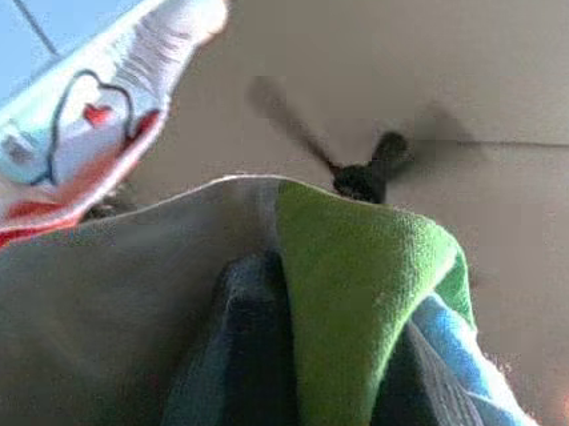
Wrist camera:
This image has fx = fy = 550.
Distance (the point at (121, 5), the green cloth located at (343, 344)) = 13.5 in
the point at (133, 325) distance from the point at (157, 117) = 14.9 in
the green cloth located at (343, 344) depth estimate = 2.6 in
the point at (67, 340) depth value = 3.3 in
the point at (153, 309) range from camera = 3.6 in
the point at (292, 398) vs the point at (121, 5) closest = The point at (292, 398)
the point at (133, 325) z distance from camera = 3.4 in
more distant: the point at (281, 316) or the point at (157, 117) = The point at (157, 117)
